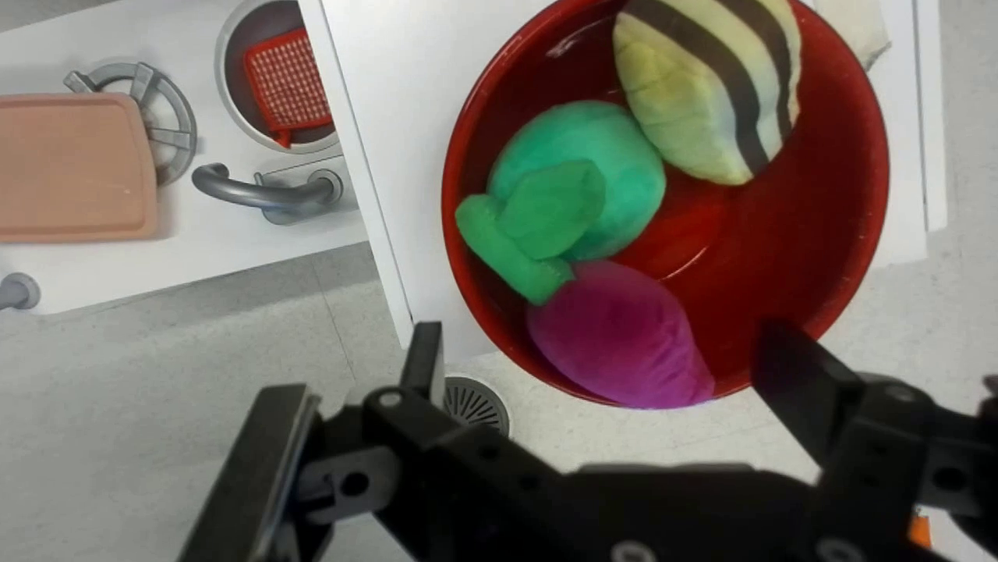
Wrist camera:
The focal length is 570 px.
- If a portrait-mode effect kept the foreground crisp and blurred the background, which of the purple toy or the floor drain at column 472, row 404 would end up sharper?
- The purple toy.
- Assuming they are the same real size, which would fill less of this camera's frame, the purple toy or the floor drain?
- The floor drain.
